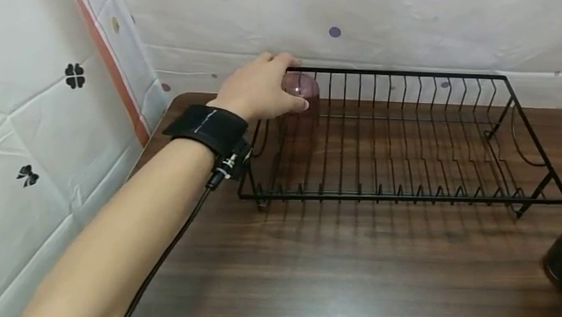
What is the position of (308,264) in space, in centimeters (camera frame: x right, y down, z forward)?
(3.8, 15.5, 56.1)

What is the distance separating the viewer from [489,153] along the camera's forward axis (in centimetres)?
60.3

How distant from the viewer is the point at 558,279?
0.483 meters

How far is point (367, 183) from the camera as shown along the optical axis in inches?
23.25

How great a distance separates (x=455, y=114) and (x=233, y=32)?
15.85 inches

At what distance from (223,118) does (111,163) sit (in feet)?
1.177

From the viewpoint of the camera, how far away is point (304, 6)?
0.602 m

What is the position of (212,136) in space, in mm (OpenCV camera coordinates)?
(-67, -25, 427)

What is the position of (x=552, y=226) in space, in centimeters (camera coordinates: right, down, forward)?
(39.4, 11.4, 54.9)

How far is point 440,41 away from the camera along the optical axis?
24.26 inches

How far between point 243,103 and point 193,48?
0.294m

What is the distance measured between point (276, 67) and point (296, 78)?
0.393 feet

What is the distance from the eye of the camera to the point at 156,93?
820 millimetres

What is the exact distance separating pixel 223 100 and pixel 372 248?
29.7cm

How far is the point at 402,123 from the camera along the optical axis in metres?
0.660

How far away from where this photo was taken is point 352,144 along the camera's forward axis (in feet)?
2.152

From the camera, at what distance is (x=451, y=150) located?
24.36 inches

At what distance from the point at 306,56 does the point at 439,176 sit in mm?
315
